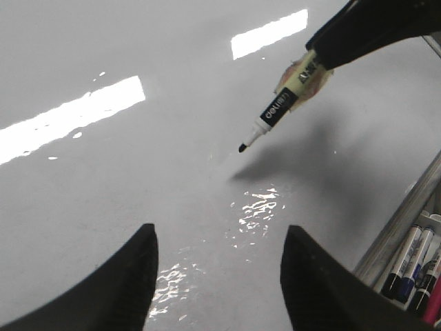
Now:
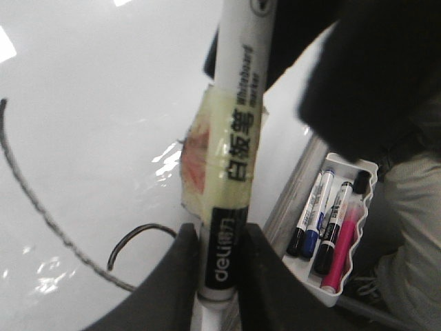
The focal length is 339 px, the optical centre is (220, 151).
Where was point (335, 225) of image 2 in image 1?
[431, 276]
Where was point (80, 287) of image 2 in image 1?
[249, 259]
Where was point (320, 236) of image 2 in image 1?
[416, 285]
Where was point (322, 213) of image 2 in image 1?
[419, 265]
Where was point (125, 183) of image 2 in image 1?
[274, 204]
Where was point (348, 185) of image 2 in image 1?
out of view
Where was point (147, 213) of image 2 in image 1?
[286, 225]
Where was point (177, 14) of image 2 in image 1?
hidden
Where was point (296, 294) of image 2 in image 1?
on the gripper
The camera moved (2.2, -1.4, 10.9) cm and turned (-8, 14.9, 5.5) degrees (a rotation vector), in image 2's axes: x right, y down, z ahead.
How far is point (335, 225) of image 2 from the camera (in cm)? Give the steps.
Match in image 1: (431, 276)
Lens distortion: small
Corrected for the turn = (431, 276) rotated by (8, -14.9, -5.5) degrees = (326, 200)
Disparity in y = 200 - 225 = -25 px
Pixels from centre = 200 - 151 = 49 px
Depth = (focal length · move down - pixels from centre · move ahead) / disparity = (339 · (-1.4) - 49 · 10.9) / (-25) = (-474.6 - 534.1) / (-25) = -1008.7 / (-25) = 40.3 cm
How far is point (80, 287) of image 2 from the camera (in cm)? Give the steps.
Match in image 1: (249, 259)
Lens distortion: small
Corrected for the turn = (249, 259) rotated by (8, -14.9, -5.5) degrees = (168, 210)
Disparity in x = 168 - 80 = 88 px
Pixels from centre = 168 - 220 = -52 px
Depth = (focal length · move right - pixels from centre · move ahead) / disparity = (339 · 2.2 - (-52) · 10.9) / 88 = (745.8 - (-566.8)) / 88 = 1312.6 / 88 = 14.9 cm
